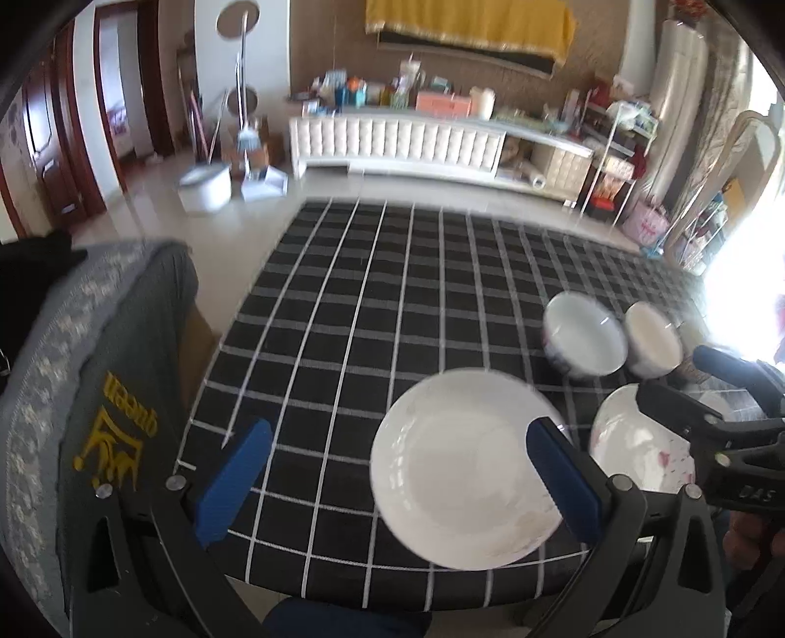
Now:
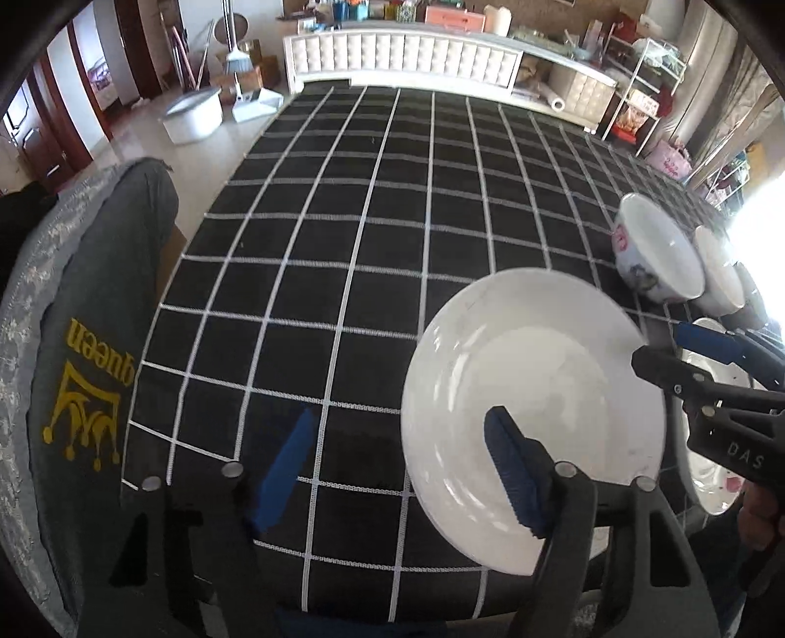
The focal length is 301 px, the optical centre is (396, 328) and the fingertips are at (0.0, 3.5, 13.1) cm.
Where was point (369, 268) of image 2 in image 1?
[355, 370]
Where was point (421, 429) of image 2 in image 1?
[383, 476]
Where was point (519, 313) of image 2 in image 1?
[453, 401]
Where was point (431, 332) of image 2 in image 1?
[389, 415]
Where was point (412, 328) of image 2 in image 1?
[383, 409]
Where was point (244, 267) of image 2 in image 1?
[267, 362]
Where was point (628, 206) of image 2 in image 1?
[554, 307]
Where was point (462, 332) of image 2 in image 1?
[412, 415]
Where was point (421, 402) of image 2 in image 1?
[382, 459]
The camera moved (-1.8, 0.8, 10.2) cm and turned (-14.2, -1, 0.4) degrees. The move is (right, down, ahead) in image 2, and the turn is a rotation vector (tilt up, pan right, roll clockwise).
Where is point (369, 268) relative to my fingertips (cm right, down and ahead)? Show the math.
Match in image 1: (355, 370)
Lens distortion: too large to triangulate
Estimated depth ≈ 20.8 cm
Right of the camera ≈ -1.9 cm
Down from the camera ≈ -4.3 cm
From the fingertips = (right, down, depth) - fingertips = (-1.9, -4.3, 20.8) - (0.0, 3.5, 13.1) = (-1.9, -7.8, 7.7) cm
If I closed now, would that point be between the fingertips? no
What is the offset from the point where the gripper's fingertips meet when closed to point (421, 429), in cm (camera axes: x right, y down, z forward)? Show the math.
Match in image 1: (383, 476)
Lens distortion: too large to triangulate
Estimated depth ≈ 13.8 cm
Right of the camera ≈ 1.2 cm
Down from the camera ≈ 4.8 cm
From the fingertips = (right, down, depth) - fingertips = (1.2, 4.8, 13.8) - (0.0, 3.5, 13.1) = (1.2, 1.3, 0.7) cm
If I closed now, would that point be between the fingertips? maybe
